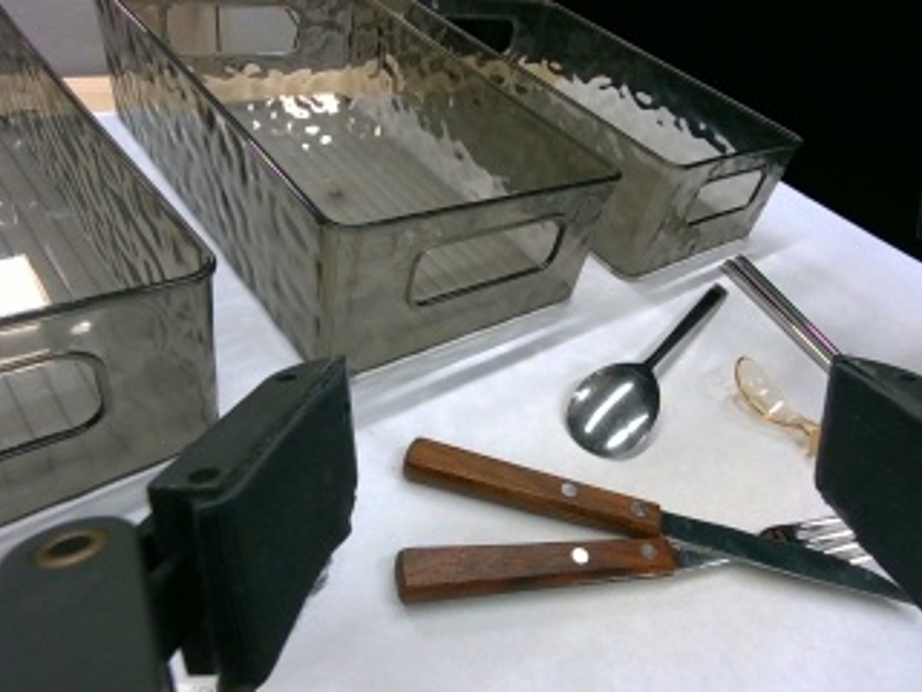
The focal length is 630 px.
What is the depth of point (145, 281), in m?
0.23
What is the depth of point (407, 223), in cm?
22.1
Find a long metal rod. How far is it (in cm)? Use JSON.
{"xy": [739, 269], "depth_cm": 41.0}
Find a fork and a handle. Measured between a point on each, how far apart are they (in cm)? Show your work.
Fork: pixel (825, 534), depth ≈ 26.3 cm
Handle: pixel (442, 572), depth ≈ 19.9 cm
Gap in the image plane ≈ 15.2 cm
Depth gap = 26.3 - 19.9 = 6.4 cm
Total distance = sqrt(gap in the image plane^2 + depth gap^2) = sqrt(15.2^2 + 6.4^2) = 16.5 cm
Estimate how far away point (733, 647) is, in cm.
21.6
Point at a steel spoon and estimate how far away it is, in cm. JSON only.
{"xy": [618, 396], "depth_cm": 28.1}
